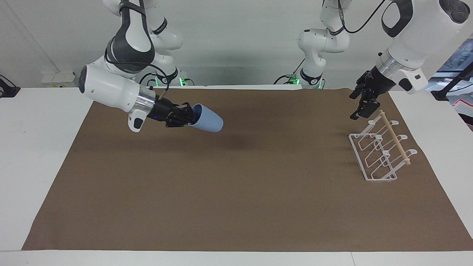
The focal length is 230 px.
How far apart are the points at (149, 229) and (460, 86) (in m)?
1.645
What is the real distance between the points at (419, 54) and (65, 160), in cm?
126.8
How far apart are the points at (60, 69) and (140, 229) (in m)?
1.714
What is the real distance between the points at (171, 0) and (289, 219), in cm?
144.8
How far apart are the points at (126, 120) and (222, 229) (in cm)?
69.5
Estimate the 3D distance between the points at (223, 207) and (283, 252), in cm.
26.0
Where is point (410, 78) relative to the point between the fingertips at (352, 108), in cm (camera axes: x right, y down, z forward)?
4.0, -4.9, -19.6
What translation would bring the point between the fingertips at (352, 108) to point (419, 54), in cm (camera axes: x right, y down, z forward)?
3.5, -9.6, -23.0
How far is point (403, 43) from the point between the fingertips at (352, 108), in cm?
25.2
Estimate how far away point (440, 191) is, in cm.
92.7
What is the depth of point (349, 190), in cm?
91.6
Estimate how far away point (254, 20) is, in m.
1.571
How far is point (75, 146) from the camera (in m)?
1.014
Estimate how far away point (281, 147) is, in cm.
103.0
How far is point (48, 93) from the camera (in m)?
1.195
